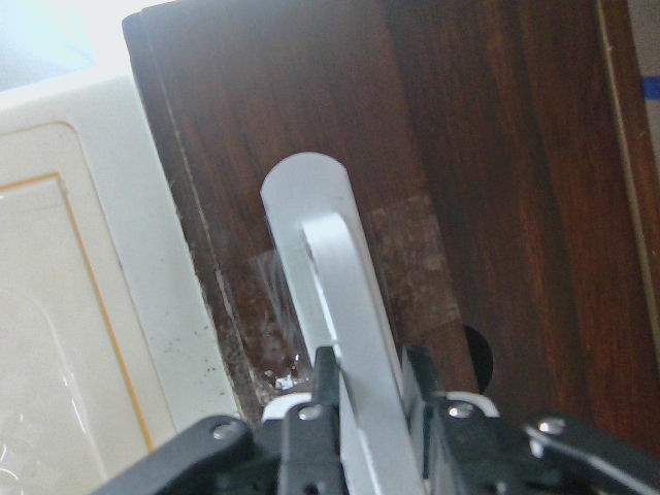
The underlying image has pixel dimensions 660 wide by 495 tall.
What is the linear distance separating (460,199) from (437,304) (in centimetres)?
4.5

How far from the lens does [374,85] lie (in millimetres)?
192

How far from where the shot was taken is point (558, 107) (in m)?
0.204

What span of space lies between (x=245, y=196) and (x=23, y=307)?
99mm

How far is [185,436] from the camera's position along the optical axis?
0.101 meters

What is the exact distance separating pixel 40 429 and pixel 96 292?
0.204 ft

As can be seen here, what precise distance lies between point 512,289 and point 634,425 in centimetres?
9.1

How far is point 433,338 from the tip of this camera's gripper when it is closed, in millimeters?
53

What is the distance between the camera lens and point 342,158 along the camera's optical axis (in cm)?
19.3

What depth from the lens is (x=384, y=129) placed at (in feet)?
0.638

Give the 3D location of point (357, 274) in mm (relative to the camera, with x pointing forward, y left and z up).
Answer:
(150, -6, -9)

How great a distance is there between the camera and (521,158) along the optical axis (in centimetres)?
20.4

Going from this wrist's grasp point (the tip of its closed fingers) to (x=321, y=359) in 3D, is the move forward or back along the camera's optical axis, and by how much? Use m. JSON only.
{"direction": "back", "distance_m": 0.019}

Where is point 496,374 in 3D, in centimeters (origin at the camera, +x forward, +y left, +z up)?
(21.3, -7.0, -5.7)

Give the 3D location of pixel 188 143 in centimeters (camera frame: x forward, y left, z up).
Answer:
(18.5, 5.8, 3.9)

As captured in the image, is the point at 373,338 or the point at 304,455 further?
the point at 373,338

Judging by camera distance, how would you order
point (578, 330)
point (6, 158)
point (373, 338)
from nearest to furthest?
1. point (373, 338)
2. point (6, 158)
3. point (578, 330)

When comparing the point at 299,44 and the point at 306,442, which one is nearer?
the point at 306,442

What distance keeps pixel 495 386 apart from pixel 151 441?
0.489ft

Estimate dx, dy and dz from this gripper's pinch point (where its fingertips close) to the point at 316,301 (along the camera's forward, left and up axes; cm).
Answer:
(1.8, 2.0, 1.8)

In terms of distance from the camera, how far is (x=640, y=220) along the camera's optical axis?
21.3 cm

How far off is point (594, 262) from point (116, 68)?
21.4 centimetres

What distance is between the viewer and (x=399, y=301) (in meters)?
0.200

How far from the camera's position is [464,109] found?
0.653ft

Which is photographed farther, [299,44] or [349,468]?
[299,44]

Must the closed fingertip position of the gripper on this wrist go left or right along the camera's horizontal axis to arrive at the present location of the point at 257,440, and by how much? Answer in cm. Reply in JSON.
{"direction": "left", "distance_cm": 2.9}

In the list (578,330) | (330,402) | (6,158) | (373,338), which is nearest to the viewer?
(330,402)
